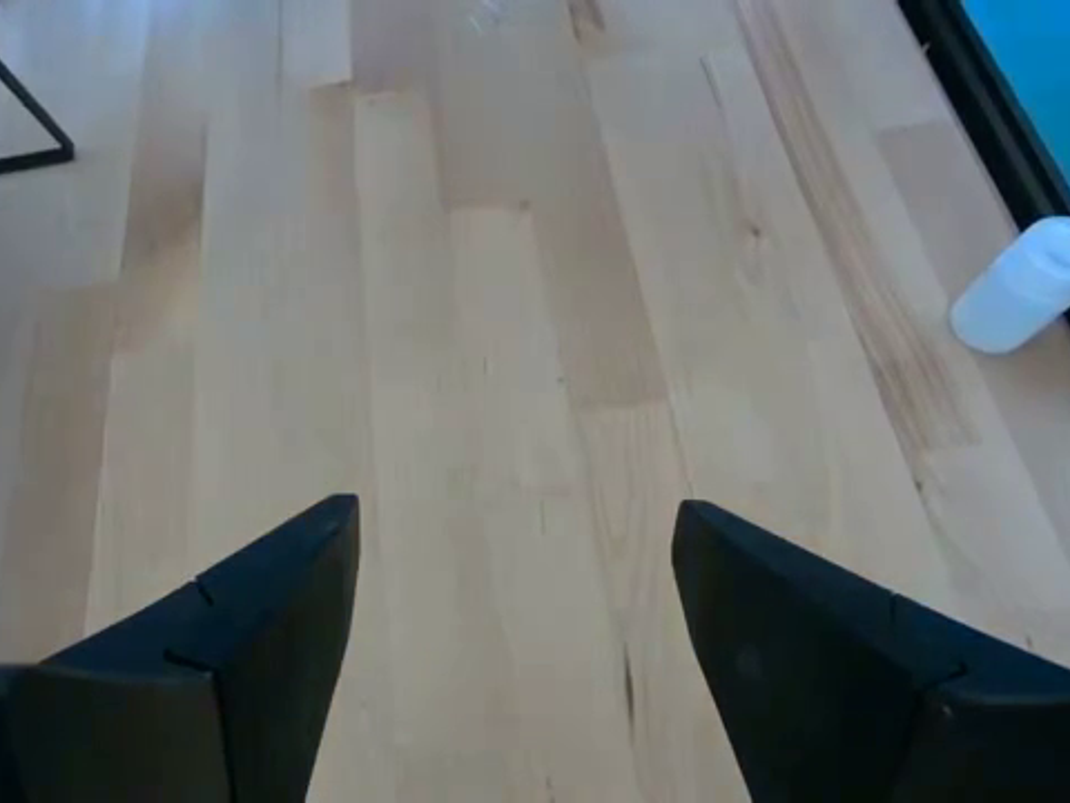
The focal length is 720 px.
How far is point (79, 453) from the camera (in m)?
0.367
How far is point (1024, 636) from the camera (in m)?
0.284
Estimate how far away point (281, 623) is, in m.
0.072
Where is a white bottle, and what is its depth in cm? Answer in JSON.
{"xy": [1055, 259], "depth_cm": 28.2}
